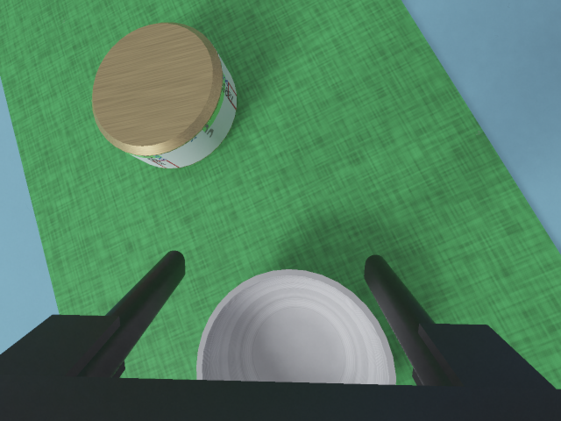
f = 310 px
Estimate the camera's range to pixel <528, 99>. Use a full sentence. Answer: From the viewpoint of this photo, pixel <528, 99> is 7.0 inches away.
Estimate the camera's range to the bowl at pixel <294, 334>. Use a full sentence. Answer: From the viewpoint of this photo, the bowl at pixel <294, 334> is 6.9 inches away.
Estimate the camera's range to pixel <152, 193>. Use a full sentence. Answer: From the viewpoint of this photo, pixel <152, 193> is 8.3 inches away.
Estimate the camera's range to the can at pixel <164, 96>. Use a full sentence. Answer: From the viewpoint of this photo, the can at pixel <164, 96> is 7.0 inches away.
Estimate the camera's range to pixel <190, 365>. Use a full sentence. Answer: From the viewpoint of this photo, pixel <190, 365> is 7.4 inches away.
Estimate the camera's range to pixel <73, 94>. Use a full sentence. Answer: From the viewpoint of this photo, pixel <73, 94> is 9.2 inches away.
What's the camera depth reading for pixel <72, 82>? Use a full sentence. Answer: The camera is separated from pixel <72, 82> by 9.3 inches.
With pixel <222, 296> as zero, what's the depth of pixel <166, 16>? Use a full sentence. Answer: The range offset of pixel <166, 16> beyond pixel <222, 296> is 1.6 inches.
